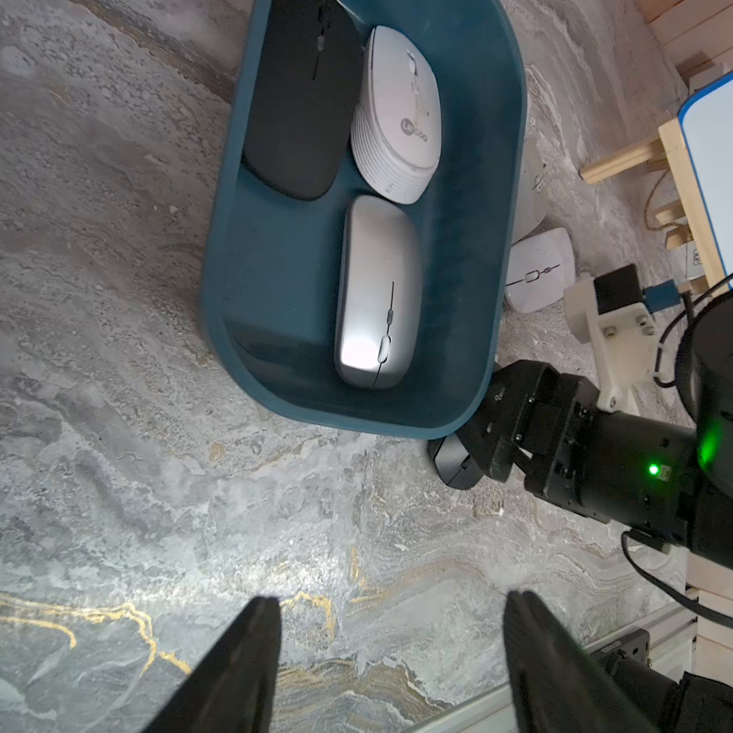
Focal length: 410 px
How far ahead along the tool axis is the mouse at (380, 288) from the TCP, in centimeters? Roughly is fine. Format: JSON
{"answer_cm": 17}
